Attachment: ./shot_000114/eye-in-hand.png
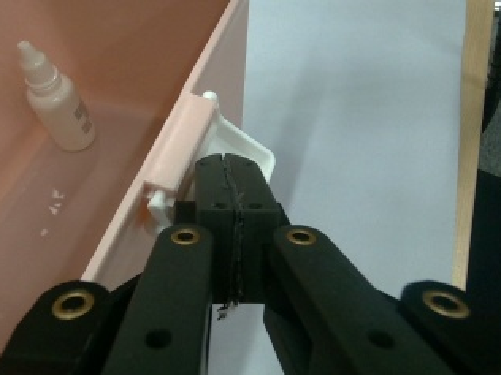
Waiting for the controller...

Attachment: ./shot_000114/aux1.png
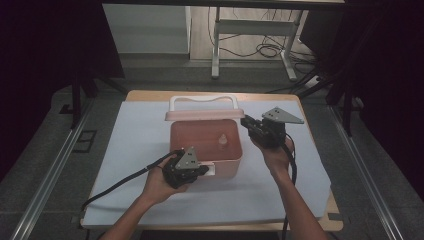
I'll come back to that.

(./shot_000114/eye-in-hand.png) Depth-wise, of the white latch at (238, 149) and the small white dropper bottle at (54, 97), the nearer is the white latch.
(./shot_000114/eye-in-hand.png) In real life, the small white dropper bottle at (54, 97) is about 8.0 centimeters long.
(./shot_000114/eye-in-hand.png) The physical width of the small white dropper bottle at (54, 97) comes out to 3.1 centimeters.
